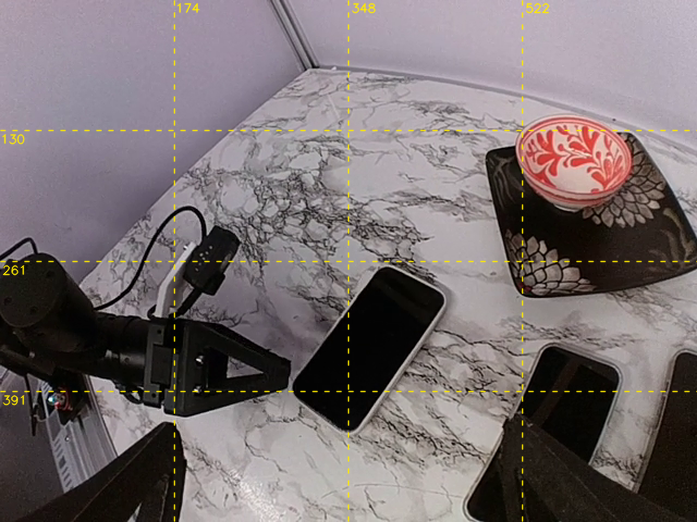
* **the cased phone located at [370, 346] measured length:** 0.152 metres
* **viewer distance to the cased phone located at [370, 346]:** 0.322 metres
